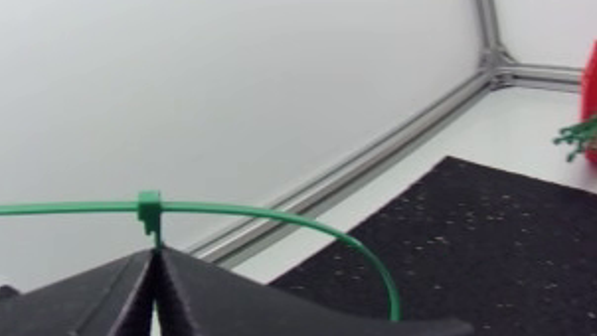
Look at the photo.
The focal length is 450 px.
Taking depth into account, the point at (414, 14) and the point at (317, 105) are 0.293 m apart.
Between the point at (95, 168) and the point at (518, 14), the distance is 0.856 m.
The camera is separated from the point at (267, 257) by 0.596 m.
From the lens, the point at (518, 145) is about 0.683 m away.
